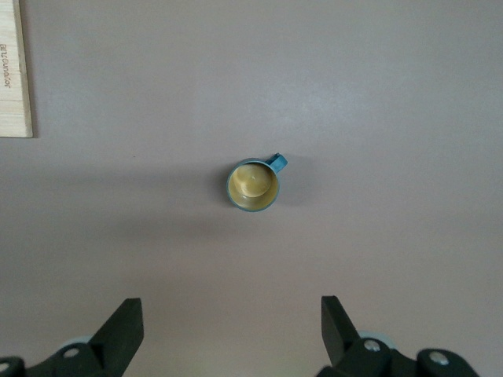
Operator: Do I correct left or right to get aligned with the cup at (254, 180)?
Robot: Pretty sure it's right.
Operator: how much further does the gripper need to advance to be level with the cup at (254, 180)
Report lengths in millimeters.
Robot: The cup at (254, 180) is 407mm ahead.
